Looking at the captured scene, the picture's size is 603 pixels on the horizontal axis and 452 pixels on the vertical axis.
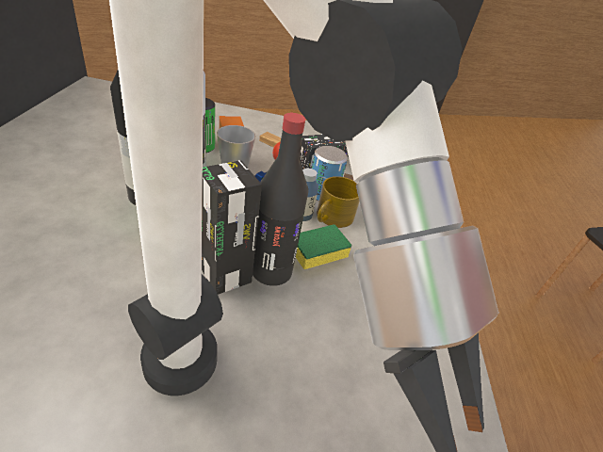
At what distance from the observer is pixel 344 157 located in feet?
2.812

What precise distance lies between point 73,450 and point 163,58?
0.457m

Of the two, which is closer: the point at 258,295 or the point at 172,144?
the point at 172,144

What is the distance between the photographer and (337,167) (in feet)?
2.777

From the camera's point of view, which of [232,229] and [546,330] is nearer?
[232,229]

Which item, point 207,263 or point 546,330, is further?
point 546,330

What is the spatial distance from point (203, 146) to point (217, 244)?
0.352 metres

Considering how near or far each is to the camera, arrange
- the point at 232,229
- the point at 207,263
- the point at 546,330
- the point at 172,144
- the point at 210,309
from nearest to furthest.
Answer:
the point at 172,144 < the point at 210,309 < the point at 232,229 < the point at 207,263 < the point at 546,330

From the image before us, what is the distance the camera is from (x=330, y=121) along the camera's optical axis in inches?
9.57

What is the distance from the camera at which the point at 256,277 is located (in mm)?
694

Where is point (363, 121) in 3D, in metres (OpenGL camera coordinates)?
(0.036, 0.060, -0.227)

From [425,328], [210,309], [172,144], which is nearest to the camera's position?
[425,328]

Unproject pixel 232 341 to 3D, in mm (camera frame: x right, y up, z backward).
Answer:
(-105, -176, -598)

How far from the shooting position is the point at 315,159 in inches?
33.81

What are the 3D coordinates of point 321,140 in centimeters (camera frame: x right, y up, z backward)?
(5.0, 21.2, -97.7)

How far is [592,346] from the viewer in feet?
6.105

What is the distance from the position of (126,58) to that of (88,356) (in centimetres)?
44.6

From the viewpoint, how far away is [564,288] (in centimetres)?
214.4

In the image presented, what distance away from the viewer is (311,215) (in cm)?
84.5

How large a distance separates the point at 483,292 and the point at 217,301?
0.334 metres

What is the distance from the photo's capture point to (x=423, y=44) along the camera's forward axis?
0.221 m

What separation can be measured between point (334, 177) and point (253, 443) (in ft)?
1.776

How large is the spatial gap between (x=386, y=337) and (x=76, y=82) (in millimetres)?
1309
